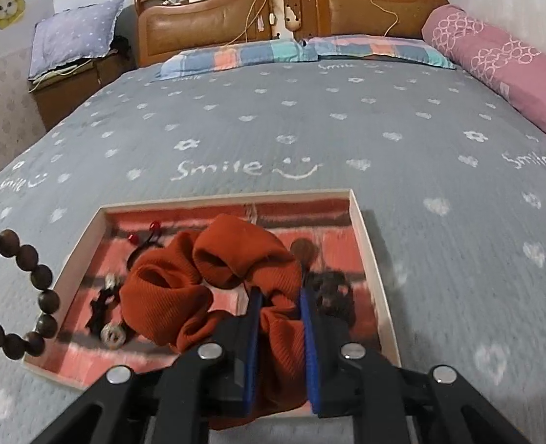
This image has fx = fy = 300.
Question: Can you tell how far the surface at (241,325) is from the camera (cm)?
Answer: 8.9 centimetres

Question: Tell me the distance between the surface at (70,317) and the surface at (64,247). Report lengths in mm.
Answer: 146 millimetres

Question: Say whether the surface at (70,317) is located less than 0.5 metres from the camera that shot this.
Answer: Yes

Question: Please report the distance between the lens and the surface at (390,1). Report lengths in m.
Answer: 1.177 metres

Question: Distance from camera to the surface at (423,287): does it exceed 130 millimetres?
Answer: Yes

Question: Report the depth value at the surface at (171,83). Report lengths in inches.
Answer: 41.2 inches

